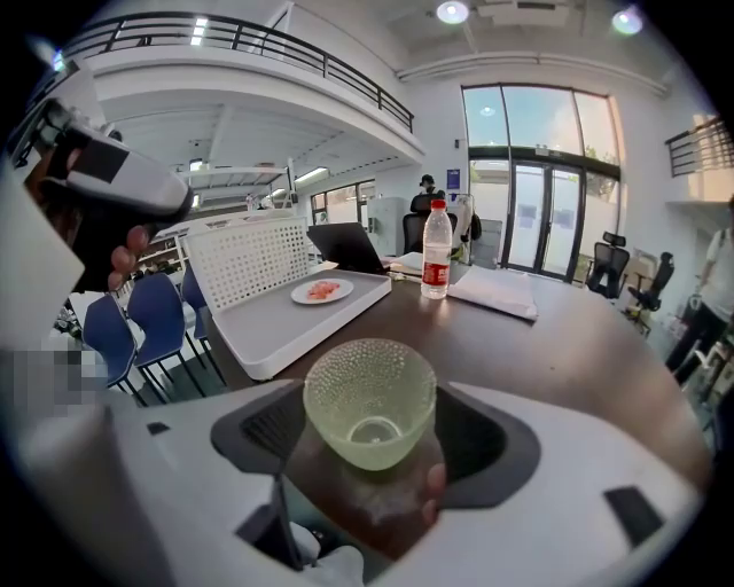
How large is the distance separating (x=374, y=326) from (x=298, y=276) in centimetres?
31.8

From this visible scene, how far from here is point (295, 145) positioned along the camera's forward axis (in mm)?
2448

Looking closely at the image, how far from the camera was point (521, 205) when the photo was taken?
8.505 feet

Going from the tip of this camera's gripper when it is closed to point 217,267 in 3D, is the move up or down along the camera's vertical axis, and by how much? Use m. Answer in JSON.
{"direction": "up", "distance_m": 0.118}

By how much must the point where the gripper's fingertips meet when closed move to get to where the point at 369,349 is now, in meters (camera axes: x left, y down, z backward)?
(-0.008, -0.019, -0.004)

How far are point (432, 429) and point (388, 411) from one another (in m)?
0.080

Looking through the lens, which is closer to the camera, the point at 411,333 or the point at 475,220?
the point at 411,333

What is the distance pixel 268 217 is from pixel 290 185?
4.927ft

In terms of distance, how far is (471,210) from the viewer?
2.672 m

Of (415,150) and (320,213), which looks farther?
(320,213)

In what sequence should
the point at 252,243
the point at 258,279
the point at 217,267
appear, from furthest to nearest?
the point at 258,279 > the point at 252,243 > the point at 217,267

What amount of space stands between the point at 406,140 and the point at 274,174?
261.0cm

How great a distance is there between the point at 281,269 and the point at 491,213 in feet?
13.602

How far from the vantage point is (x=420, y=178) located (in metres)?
3.395

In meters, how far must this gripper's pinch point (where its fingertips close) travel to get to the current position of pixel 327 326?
0.182

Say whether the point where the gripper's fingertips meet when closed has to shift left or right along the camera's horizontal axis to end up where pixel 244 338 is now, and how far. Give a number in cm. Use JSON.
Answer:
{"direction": "left", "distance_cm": 20.9}

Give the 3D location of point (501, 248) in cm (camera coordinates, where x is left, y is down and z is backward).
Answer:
(-283.0, -104.0, -309.2)

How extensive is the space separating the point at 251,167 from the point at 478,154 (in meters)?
4.085

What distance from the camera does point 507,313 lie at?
1.048 feet

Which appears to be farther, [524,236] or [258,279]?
[524,236]

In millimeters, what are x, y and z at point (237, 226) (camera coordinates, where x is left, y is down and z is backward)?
(299, -161, -324)

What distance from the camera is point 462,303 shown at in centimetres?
37.4

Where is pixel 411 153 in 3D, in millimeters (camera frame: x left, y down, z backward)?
(-845, -2889, -2833)

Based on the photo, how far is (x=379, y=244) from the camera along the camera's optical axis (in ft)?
13.973

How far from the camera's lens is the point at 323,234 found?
0.575 meters

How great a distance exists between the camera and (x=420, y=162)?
10.327 ft

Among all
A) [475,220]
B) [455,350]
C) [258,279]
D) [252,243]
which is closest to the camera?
[455,350]
